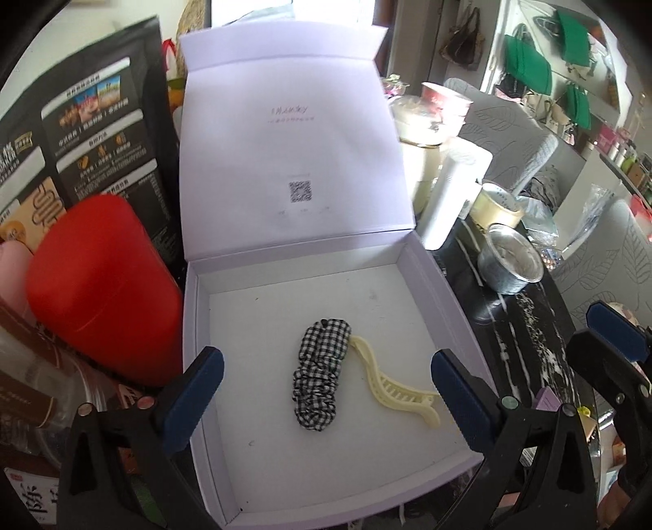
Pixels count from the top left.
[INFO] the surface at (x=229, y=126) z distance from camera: 19.5cm
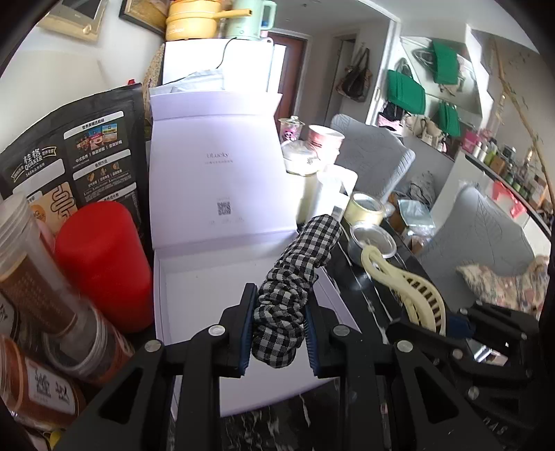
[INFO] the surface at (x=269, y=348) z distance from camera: 8.7cm
